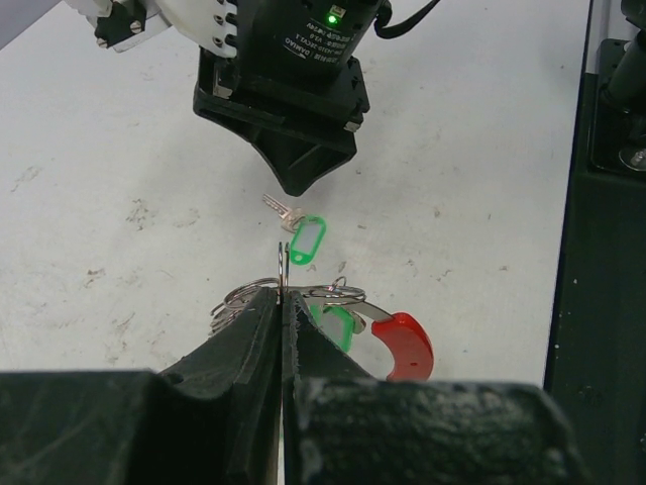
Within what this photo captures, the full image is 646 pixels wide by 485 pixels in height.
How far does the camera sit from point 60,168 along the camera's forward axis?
1.414 feet

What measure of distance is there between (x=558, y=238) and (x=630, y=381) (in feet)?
0.378

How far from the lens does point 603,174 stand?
0.396 meters

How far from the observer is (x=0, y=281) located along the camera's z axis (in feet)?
1.172

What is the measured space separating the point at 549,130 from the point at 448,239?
167mm

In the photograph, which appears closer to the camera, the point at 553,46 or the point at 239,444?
the point at 239,444

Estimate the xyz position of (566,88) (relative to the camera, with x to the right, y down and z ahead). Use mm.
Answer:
(250, -158, 463)

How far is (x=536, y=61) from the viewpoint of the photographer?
491 millimetres

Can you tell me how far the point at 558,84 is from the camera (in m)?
0.468

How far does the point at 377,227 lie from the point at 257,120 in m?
0.163

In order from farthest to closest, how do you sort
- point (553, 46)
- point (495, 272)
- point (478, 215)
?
1. point (553, 46)
2. point (478, 215)
3. point (495, 272)

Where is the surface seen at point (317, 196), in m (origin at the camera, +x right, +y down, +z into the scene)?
(-0.006, -0.041, 0.395)

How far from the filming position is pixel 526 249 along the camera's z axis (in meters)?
0.358

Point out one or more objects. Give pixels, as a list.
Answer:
- keyring [405,343]

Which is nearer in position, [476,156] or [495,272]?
[495,272]

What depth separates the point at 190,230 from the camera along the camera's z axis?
1.244ft

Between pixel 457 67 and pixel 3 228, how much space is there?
0.493 meters

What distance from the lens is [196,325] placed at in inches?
12.92
